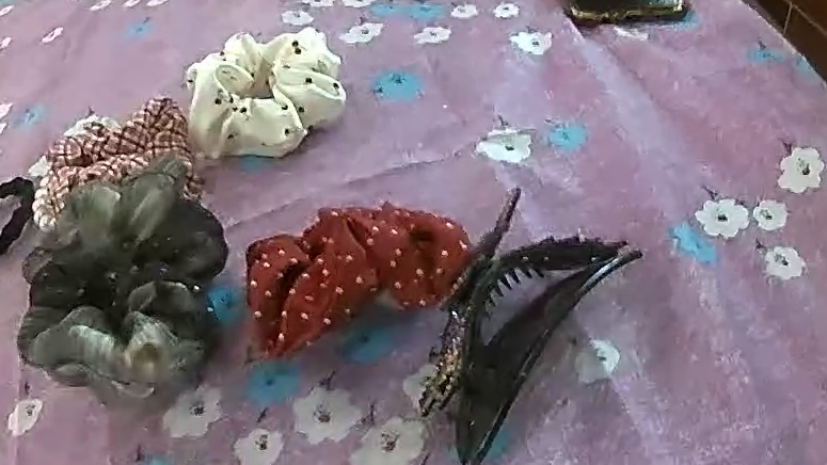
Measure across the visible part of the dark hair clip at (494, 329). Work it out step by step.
True size ≈ 8.0 cm
Edge pixels: (430, 413), (566, 236)
Size in the image = sqrt((566 - 430)^2 + (413 - 236)^2) = 223 px
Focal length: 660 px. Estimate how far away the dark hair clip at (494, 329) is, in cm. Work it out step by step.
Distance = focal length * true size / size in the image = 660 * 8.0 / 223 = 23.7 cm
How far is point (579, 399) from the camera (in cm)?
24.0
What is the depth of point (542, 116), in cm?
33.0
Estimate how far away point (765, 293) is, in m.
0.26
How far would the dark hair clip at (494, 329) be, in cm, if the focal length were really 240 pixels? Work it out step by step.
Distance = focal length * true size / size in the image = 240 * 8.0 / 223 = 8.6 cm
